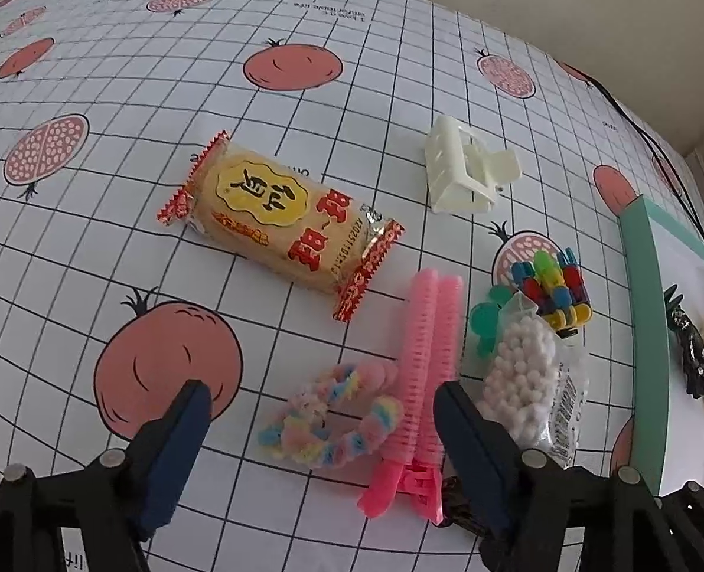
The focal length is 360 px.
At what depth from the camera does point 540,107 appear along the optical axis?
27.0 cm

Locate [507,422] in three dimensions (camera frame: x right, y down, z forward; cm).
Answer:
(5.7, 4.9, 11.7)

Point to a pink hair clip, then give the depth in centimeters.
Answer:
[425,381], 13.6 centimeters

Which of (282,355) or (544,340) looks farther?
(282,355)

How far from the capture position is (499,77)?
273 mm

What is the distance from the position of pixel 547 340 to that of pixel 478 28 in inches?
14.25

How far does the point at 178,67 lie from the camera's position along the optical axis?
20.5 cm

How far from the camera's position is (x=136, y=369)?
0.443 feet

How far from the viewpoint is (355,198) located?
18.9 centimetres

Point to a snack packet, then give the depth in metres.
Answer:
(274, 216), 0.146 metres

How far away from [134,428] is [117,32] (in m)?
0.328

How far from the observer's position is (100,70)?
19.4 centimetres

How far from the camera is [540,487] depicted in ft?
0.213

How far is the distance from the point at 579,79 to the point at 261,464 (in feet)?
1.613

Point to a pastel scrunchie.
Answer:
(326, 426)

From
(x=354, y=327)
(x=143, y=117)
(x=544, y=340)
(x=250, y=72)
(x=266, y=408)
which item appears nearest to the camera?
(x=544, y=340)

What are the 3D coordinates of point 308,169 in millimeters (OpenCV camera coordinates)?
(-23, -64, 189)

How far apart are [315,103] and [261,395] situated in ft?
0.578

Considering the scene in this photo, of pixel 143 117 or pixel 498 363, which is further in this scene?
pixel 143 117

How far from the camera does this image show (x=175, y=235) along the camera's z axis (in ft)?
0.527
